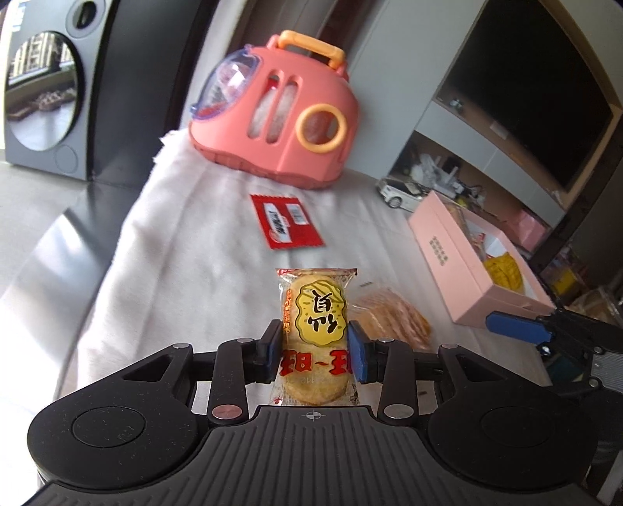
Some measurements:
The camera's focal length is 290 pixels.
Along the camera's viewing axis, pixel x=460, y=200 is 184 cm out.
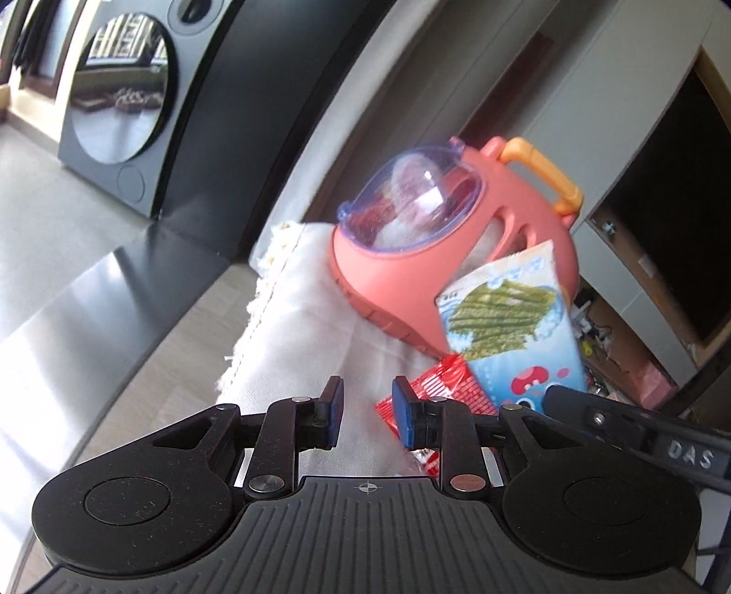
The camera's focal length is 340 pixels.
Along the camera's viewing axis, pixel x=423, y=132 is 98 cm out.
